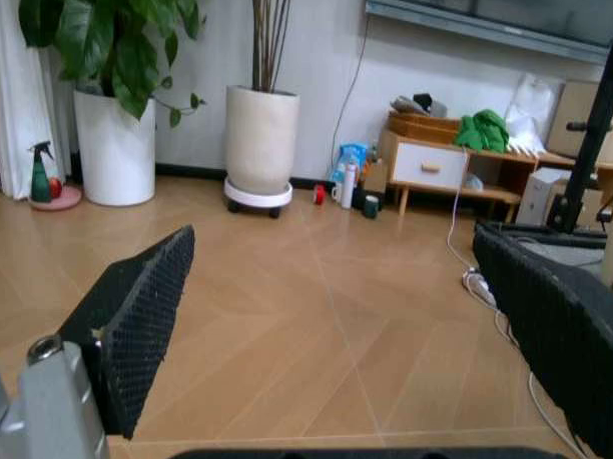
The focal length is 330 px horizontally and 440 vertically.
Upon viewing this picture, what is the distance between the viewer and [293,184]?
7.521 ft

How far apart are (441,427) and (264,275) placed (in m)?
0.75

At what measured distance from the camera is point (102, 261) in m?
1.24

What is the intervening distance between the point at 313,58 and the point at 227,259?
122.3 cm

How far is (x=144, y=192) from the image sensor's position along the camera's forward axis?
1.74 metres

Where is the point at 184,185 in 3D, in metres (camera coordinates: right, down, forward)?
(-0.770, -0.209, 2.037)

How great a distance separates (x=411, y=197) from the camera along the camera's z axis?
2480 mm

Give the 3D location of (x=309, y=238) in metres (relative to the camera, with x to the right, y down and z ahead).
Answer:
(0.013, 0.035, 1.686)

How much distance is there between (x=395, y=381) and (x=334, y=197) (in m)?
1.30

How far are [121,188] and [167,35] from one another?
0.64m

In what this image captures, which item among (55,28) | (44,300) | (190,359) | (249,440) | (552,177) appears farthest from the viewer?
(552,177)

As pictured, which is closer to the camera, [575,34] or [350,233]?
[350,233]

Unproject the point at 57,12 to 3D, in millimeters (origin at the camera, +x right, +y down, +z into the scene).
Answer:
(-1084, -710, 1380)

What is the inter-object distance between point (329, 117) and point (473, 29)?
0.99 meters

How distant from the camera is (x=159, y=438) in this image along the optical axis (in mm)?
731

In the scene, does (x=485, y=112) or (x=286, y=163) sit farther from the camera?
(x=485, y=112)

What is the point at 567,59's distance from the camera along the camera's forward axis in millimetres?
2346

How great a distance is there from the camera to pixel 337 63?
2.14 m

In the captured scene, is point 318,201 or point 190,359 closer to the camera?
point 190,359

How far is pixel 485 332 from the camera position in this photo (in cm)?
127.0

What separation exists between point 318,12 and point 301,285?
1.39 m

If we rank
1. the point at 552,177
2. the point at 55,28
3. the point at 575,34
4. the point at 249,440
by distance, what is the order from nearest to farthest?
the point at 249,440 → the point at 55,28 → the point at 552,177 → the point at 575,34

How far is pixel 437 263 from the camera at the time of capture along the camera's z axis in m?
1.68
